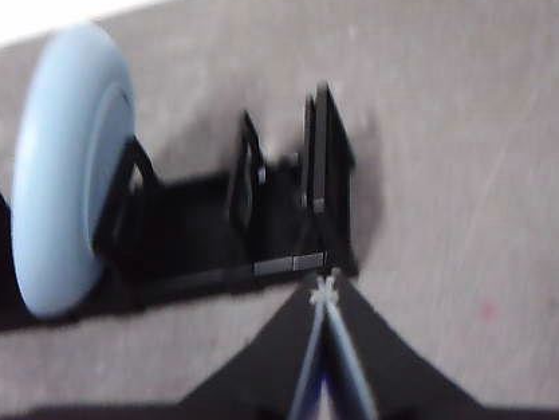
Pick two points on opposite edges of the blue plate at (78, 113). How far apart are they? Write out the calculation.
Actual size ≈ 18.6 cm
Edges: (34, 314), (99, 29)
Size in pixels = √((99 − 34)² + (314 − 29)²) = 292 px
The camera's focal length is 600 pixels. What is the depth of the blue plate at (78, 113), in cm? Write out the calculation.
Distance from the camera = focal length × actual size / size in pixels = 600 × 18.6 / 292 = 38.2 cm
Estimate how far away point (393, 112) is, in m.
0.521
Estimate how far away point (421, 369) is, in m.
0.089
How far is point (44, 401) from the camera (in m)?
0.417
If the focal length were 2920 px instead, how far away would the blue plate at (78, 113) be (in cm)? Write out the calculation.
Distance from the camera = focal length × actual size / size in pixels = 2920 × 18.6 / 292 = 186.0 cm
